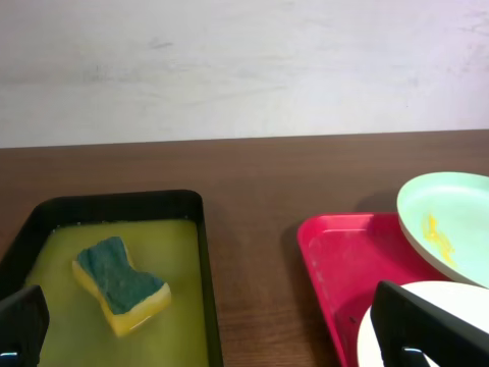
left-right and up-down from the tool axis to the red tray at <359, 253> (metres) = right by 0.156; down by 0.147
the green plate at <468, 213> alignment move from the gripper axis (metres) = right by 0.298; down by 0.125
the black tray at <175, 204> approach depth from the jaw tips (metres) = 0.273
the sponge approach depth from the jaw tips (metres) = 0.135
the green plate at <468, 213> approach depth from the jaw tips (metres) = 0.257
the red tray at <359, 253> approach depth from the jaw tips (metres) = 0.211
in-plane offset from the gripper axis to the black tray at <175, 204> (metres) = left by 0.043; down by 0.122
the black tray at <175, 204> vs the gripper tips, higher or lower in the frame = higher
